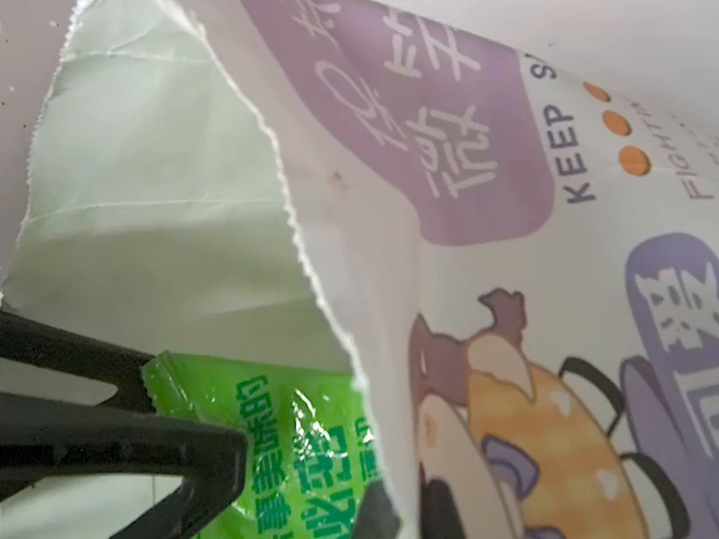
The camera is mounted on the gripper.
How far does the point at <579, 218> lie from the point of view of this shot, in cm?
15.5 cm.

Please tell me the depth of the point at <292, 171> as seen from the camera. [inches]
4.0 in.

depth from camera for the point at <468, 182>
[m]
0.144 m.

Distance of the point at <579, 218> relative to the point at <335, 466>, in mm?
92 mm.

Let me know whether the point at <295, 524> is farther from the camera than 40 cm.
No.

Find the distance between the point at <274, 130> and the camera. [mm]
105 mm.

